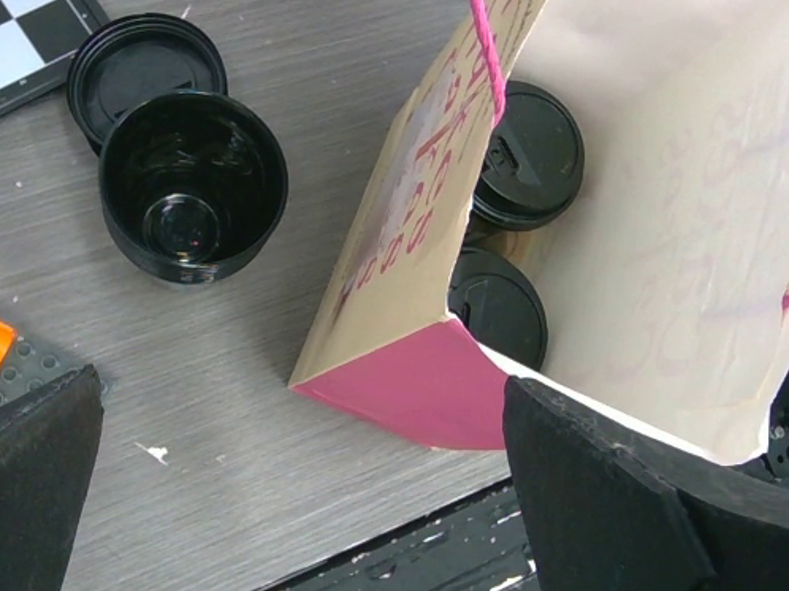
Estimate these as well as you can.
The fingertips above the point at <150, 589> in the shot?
yes
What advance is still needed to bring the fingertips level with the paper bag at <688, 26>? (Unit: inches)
8.8 inches
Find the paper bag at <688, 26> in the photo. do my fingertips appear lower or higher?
lower
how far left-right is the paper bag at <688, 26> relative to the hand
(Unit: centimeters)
right by 17.9 centimeters
